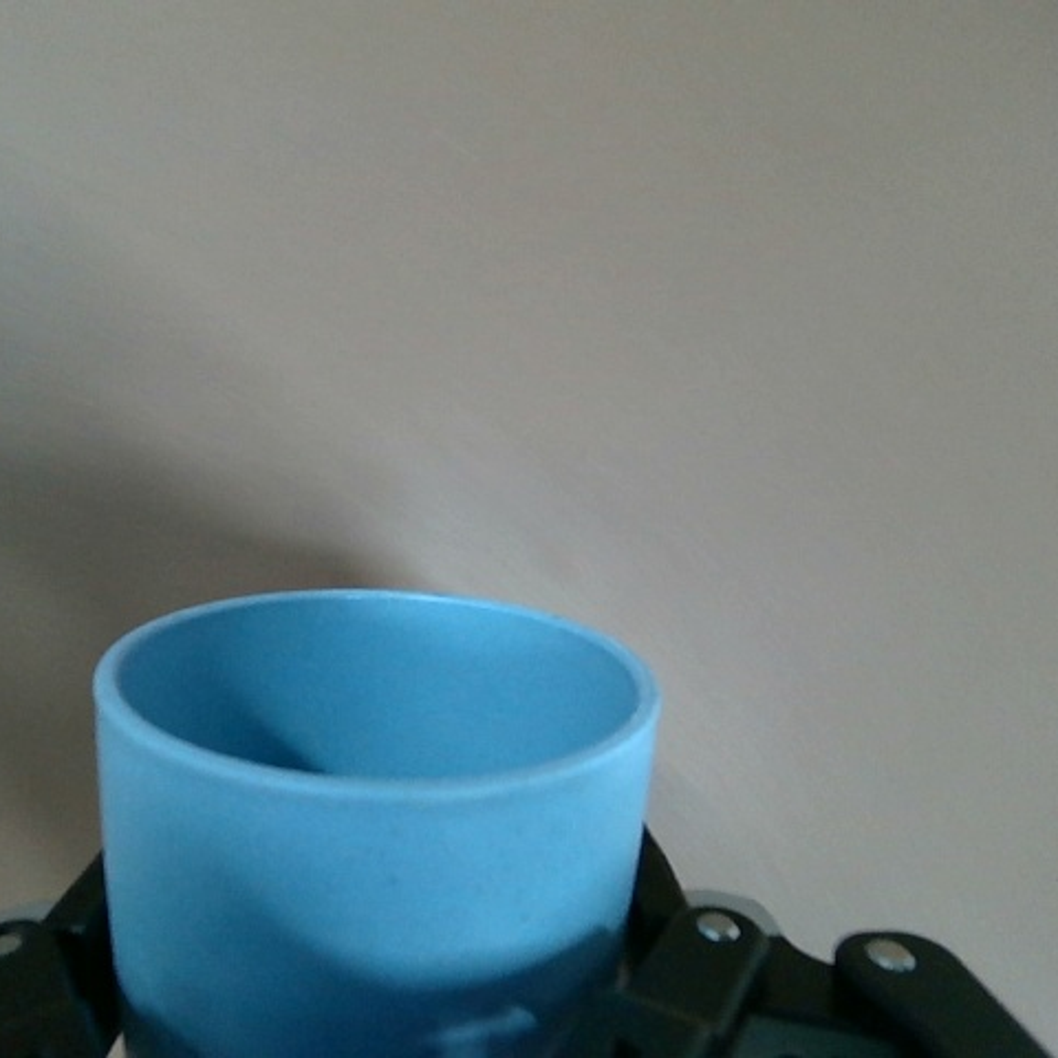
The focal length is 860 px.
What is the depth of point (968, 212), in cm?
25.3
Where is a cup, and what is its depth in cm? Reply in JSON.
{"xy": [373, 794], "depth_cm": 9.0}
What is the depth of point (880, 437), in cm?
24.8
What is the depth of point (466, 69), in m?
0.230
